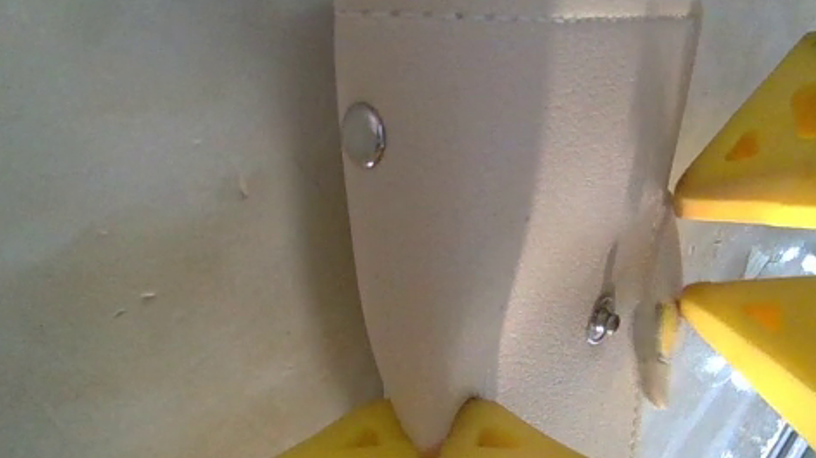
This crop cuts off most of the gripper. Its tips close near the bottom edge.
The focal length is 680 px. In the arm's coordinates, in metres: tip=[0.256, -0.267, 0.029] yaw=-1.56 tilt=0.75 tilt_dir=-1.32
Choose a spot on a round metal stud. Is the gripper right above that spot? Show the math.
Round metal stud: at (362, 127)
Spot straight below the gripper: (359, 397)
Error right in the image: about -0.013 m
Error up in the image: about 0.046 m
Image right, in the arm's axes = (cos(yaw), sin(yaw)) = (cos(-1.56), sin(-1.56)) = (0.011, -1.000)
Image up, in the arm's axes = (-sin(yaw), cos(yaw)) = (1.000, 0.011)
Move = error right * image right + error up * image up = -0.013 * (0.011, -1.000) + 0.046 * (1.000, 0.011) = (0.046, 0.014) m
New position = tip + move = (0.256, -0.267) + (0.046, 0.014) = (0.302, -0.253) m
Distance to move = sqrt(0.046^2 + 0.014^2) = 0.048 m
Lined up (within 0.02 m)? 0.048 >= 0.02, so no
